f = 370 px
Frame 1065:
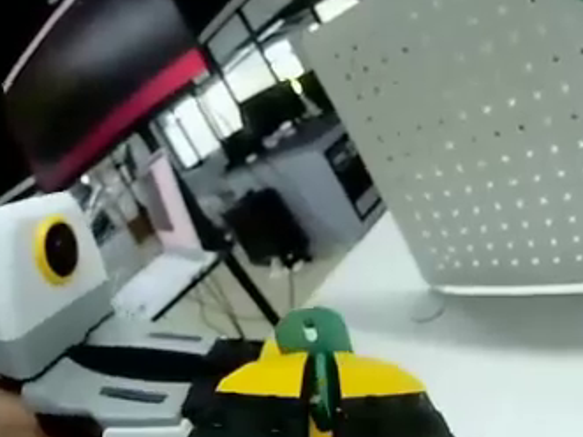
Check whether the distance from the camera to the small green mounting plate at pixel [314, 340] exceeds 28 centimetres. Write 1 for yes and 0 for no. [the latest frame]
0
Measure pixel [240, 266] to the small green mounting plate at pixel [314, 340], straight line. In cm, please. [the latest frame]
About 86.3 centimetres.
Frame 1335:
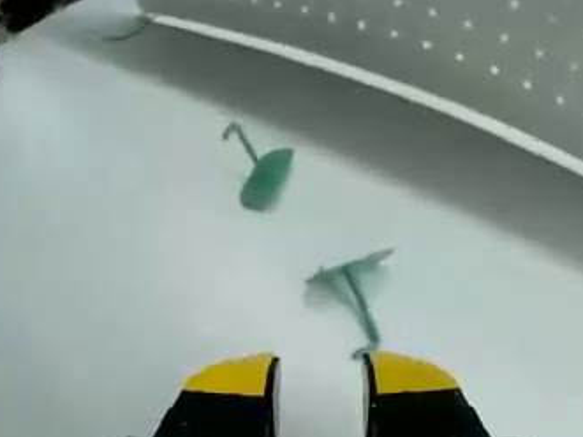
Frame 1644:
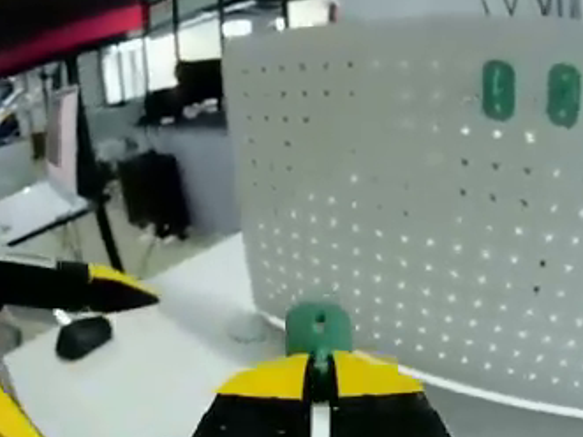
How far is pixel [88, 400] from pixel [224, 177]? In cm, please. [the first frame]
About 315.0 centimetres.
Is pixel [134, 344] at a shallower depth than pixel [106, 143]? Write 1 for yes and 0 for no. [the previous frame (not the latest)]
1
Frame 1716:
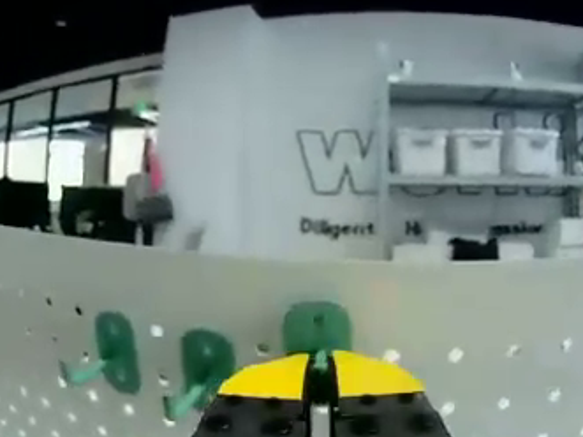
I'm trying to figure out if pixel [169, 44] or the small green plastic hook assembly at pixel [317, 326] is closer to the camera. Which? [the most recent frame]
The small green plastic hook assembly at pixel [317, 326].
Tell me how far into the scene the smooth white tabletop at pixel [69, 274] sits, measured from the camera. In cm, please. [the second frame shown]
About 18.3 centimetres.
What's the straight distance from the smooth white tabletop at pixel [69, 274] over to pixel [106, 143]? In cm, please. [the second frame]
About 10.8 centimetres.
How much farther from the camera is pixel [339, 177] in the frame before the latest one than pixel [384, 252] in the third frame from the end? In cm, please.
16.6 centimetres.
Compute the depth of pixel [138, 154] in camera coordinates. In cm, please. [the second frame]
About 24.0 centimetres.
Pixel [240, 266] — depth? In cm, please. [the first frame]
About 96.9 centimetres.
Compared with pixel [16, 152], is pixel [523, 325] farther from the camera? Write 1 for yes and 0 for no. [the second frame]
0
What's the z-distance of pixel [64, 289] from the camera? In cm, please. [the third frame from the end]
About 17.7 centimetres.
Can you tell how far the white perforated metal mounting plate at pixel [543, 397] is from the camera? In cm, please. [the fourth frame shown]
About 12.6 centimetres.
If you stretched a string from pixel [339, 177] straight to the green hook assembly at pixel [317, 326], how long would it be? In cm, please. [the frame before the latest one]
About 23.5 centimetres.
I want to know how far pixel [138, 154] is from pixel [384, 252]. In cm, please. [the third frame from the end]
About 17.3 centimetres.
